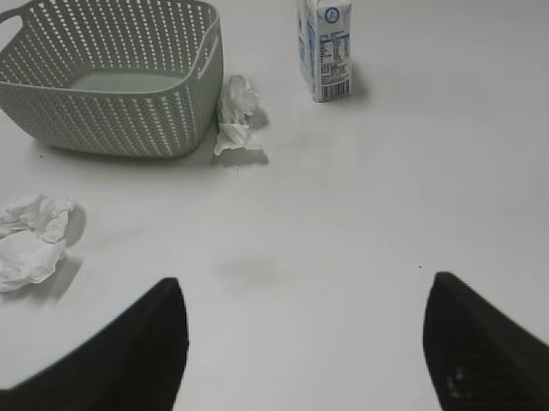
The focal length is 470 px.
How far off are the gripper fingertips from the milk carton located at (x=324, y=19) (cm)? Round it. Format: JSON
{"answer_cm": 37}
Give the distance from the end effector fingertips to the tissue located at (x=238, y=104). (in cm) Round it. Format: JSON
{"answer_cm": 38}
